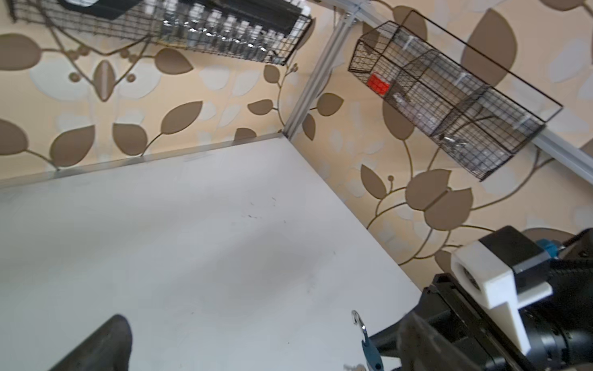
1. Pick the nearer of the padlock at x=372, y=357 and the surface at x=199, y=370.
padlock at x=372, y=357
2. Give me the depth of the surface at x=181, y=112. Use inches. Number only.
23.7
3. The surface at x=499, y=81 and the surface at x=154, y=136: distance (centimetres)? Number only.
76.0
